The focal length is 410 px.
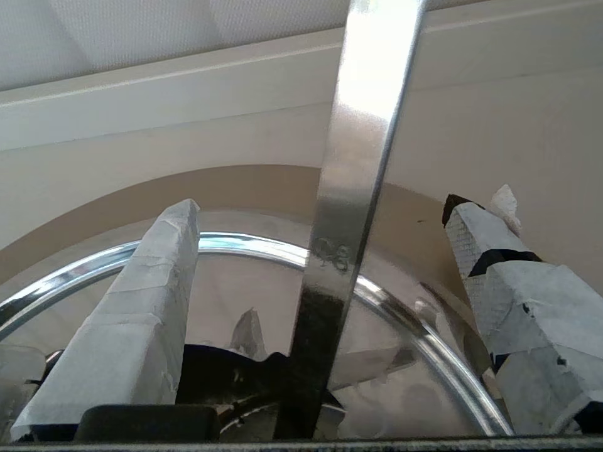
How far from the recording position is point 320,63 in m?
0.188

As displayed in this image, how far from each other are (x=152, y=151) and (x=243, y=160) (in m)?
0.055

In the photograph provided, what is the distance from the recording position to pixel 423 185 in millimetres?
158

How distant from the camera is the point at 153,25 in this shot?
0.661 feet

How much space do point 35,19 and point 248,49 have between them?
111 mm

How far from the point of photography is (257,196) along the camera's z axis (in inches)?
6.51

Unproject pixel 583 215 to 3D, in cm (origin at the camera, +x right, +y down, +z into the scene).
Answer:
(9.6, -0.4, 13.9)

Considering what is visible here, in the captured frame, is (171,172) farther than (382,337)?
Yes

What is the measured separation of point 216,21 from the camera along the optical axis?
19.8 centimetres

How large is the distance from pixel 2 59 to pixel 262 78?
15.3cm

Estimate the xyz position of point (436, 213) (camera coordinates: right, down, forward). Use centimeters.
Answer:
(4.9, -0.5, 14.9)

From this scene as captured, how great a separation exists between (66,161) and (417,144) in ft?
0.608

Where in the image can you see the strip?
(357, 189)

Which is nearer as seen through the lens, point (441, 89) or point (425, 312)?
point (425, 312)

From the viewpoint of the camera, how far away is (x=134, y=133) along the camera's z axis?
0.723 ft

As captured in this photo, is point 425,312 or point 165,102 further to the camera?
point 165,102

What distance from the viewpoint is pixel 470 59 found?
17.8 centimetres

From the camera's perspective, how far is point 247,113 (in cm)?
20.7
